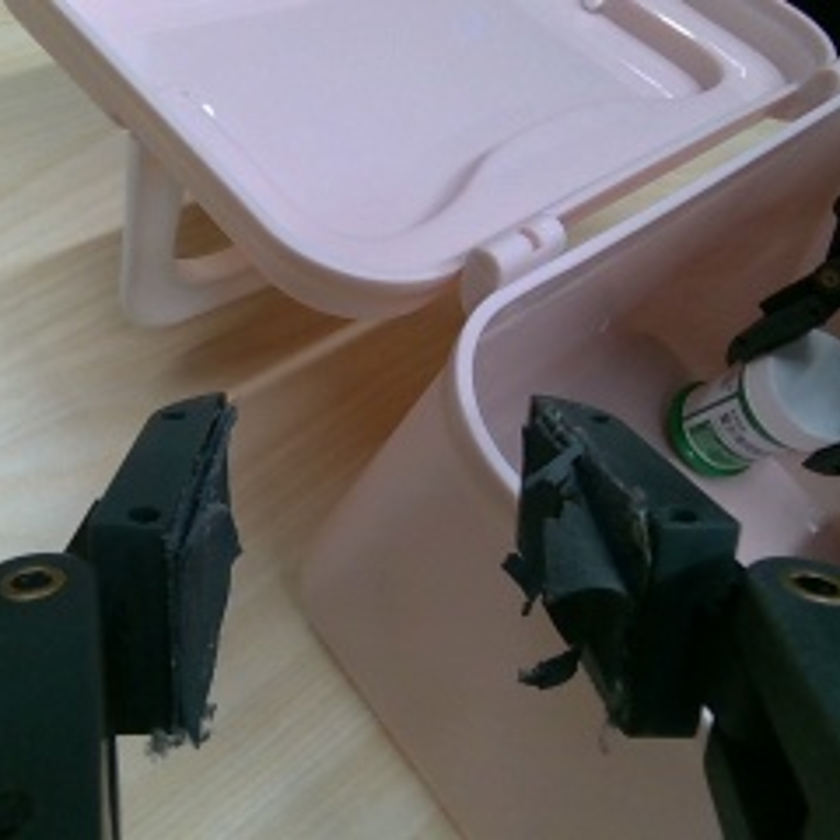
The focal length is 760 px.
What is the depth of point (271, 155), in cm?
18.2
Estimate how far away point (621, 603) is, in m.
0.08
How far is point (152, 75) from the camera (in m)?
0.16
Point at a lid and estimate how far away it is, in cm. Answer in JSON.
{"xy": [372, 131], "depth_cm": 19.9}
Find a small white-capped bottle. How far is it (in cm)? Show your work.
Location: (785, 404)
Endpoints: (750, 366), (786, 449)
Span in the image = sqrt((786 - 750)^2 + (449 - 366)^2) = 90 px
Physical span ≈ 3.0 cm
Distance = focal length * physical span / span in the image = 760 * 3.0 / 90 = 25.3 cm
